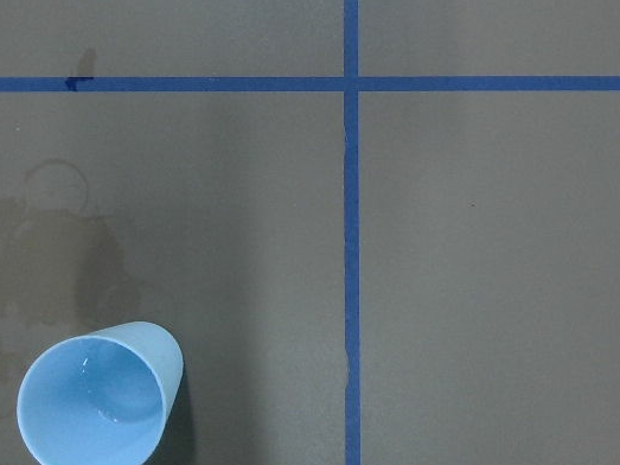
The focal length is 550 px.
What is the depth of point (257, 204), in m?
0.370
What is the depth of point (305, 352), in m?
0.369
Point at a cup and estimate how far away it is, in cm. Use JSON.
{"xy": [96, 395], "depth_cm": 34.9}
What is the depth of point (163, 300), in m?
0.368
